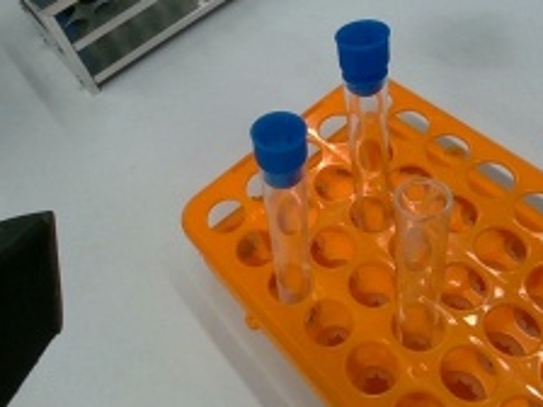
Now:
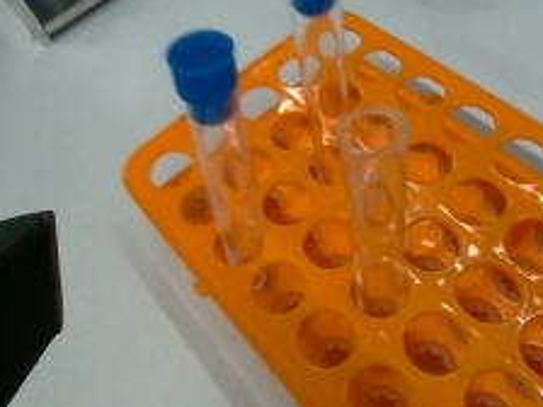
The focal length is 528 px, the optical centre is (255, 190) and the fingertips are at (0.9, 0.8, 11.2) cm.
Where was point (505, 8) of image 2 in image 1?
[518, 66]
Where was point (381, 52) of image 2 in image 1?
[412, 112]
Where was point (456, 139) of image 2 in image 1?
[480, 192]
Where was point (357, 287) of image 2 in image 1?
[398, 323]
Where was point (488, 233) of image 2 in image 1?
[511, 277]
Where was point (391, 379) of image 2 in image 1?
[427, 405]
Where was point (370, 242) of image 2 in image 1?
[411, 285]
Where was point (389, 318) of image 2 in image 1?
[427, 351]
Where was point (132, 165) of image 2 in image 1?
[189, 211]
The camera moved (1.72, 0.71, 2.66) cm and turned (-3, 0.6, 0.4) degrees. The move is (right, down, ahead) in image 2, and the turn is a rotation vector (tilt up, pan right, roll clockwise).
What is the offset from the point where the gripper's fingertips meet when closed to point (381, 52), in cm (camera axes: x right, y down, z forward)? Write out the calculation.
Match in image 1: (412, 112)
Lens distortion: small
With the camera's turn undone = (412, 112) rotated by (3, -0.6, -0.4) degrees = (407, 83)
Shift in y = 83 - 52 = 31 px
Pixels from centre = 83 - 190 = -107 px
Depth = (focal length * move down - pixels from centre * move ahead) / shift = (528 * 0.71 - (-107) * 2.66) / 31 = (374.88 - (-284.62)) / 31 = 659.5 / 31 = 21.3 cm
Right of the camera = (x - centre x) * depth / focal length = (381 - 255) * 21.3 / 528 = 5.1 cm
Down from the camera = (y - centre y) * depth / focal length = (52 - 190) * 21.3 / 528 = -5.6 cm
From the fingertips = (right, down, depth) - fingertips = (5.1, -5.6, 21.3) - (0.9, 0.8, 11.2) = (4.2, -6.4, 10.1) cm
Is that point where the fingertips would close? no
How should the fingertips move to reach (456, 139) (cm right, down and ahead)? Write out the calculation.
Match in image 1: (480, 192)
Lens distortion: small
With the camera's turn undone = (480, 192) rotated by (3, -0.6, -0.4) degrees = (474, 163)
Shift in y = 163 - 139 = 24 px
Pixels from centre = 163 - 190 = -27 px
Depth = (focal length * move down - pixels from centre * move ahead) / shift = (528 * 0.71 - (-27) * 2.66) / 24 = (374.88 - (-71.82)) / 24 = 446.7 / 24 = 18.6 cm
Right of the camera = (x - centre x) * depth / focal length = (456 - 255) * 18.6 / 528 = 7.1 cm
Down from the camera = (y - centre y) * depth / focal length = (139 - 190) * 18.6 / 528 = -1.8 cm
From the fingertips = (right, down, depth) - fingertips = (7.1, -1.8, 18.6) - (0.9, 0.8, 11.2) = (6.2, -2.6, 7.4) cm
Is that point where the fingertips would close? no
